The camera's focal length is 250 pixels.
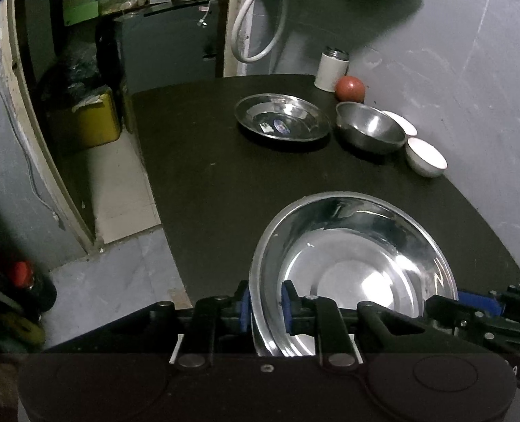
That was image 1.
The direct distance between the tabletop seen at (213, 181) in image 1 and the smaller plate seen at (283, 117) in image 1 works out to 20.1 cm.
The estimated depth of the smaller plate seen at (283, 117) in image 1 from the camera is 42.7 cm.
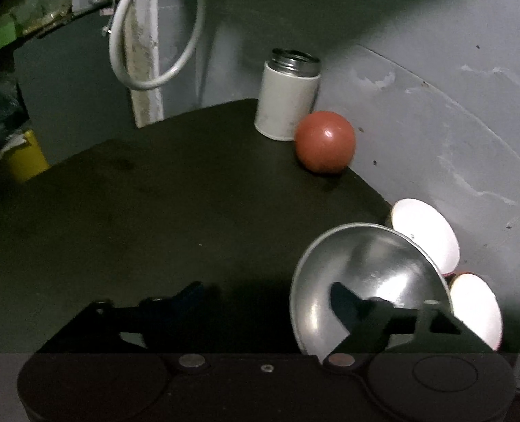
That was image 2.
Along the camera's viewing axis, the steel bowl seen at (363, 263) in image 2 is 18.2 cm out.
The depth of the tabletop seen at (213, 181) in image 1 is 30.7 cm.
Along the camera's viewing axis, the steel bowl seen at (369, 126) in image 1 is 41.0 cm out.
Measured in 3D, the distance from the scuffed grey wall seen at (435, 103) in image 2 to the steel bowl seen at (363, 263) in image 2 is 16.7 cm.
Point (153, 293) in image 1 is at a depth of 93.6 cm.
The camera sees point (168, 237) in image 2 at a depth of 21.0 cm.
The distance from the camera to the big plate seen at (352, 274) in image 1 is 18.1 cm.
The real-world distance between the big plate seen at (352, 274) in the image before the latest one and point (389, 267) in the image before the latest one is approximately 3.5 cm.
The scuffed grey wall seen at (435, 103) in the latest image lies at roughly 18.3 cm from the camera.
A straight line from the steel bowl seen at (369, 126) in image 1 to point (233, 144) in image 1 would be 24.5 cm long.
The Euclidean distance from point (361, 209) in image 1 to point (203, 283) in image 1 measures 15.2 cm.
